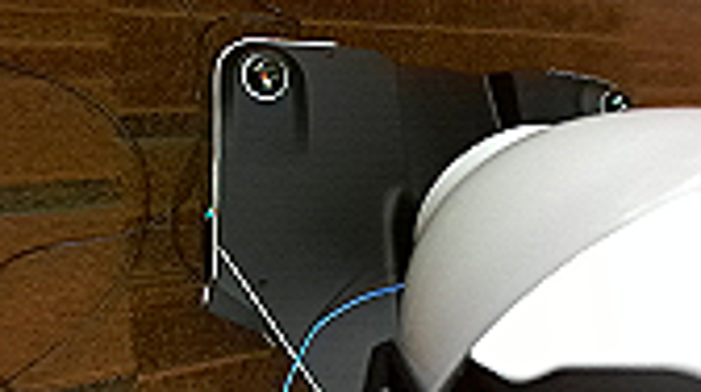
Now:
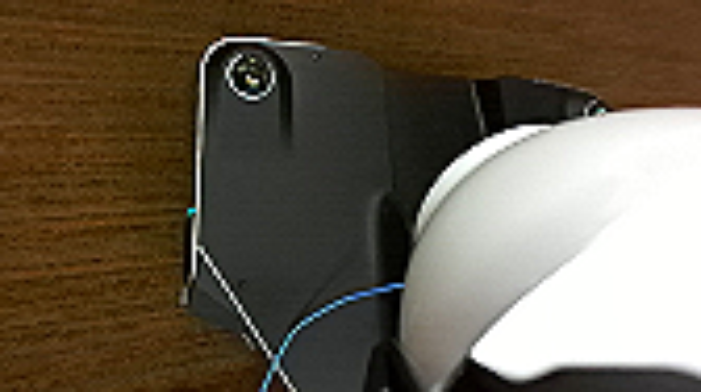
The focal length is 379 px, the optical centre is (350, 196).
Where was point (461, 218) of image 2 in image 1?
moved
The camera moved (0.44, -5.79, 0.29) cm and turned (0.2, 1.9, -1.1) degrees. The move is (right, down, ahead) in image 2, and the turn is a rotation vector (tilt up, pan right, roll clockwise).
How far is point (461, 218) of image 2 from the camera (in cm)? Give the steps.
In image 1: it moved, so can't triangulate
Estimated depth ~ 16.0 cm
